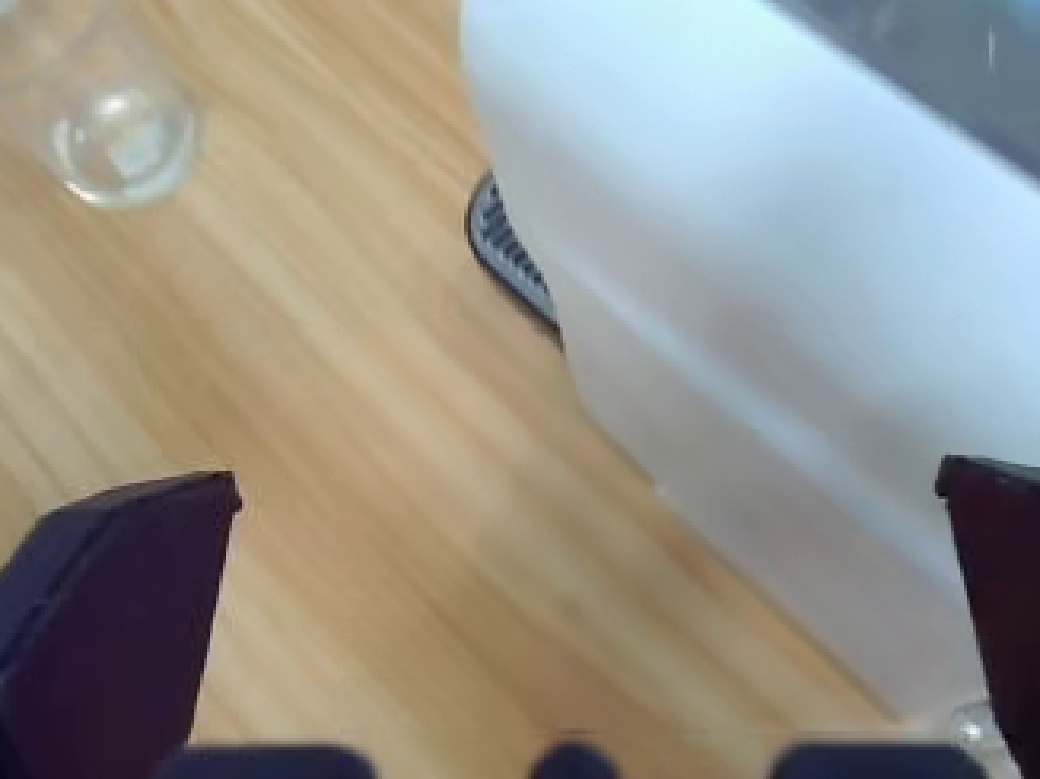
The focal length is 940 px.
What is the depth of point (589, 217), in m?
0.224
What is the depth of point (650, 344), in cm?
25.0
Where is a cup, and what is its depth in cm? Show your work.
Pixel: (68, 77)
Opposite edges: (5, 139), (141, 14)
Size in pixels = √((141 − 5)² + (139 − 14)²) = 185 px
True size ≈ 8.9 cm
Distance from the camera = focal length × true size / size in pixels = 940 × 8.9 / 185 = 45.2 cm
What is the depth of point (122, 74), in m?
0.445
